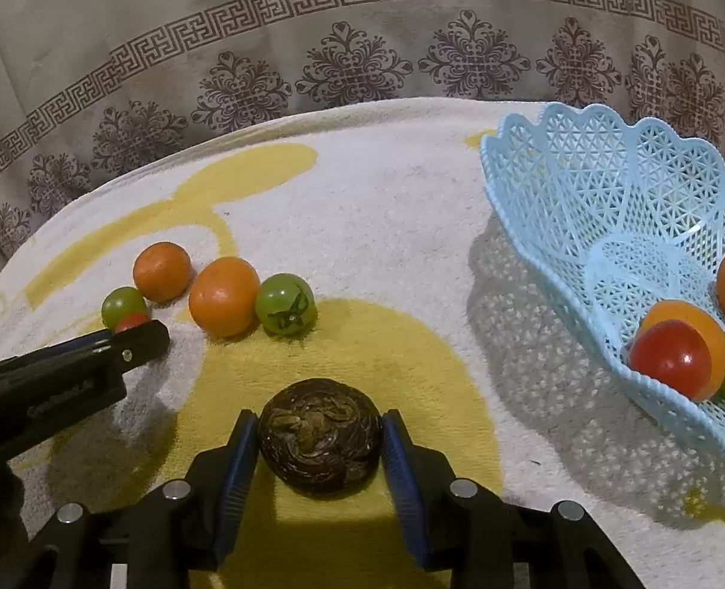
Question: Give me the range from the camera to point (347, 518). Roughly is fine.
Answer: Roughly 0.10 meters.

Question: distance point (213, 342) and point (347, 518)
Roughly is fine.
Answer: They're about 0.11 meters apart.

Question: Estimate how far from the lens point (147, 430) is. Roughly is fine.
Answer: That's 0.14 meters.

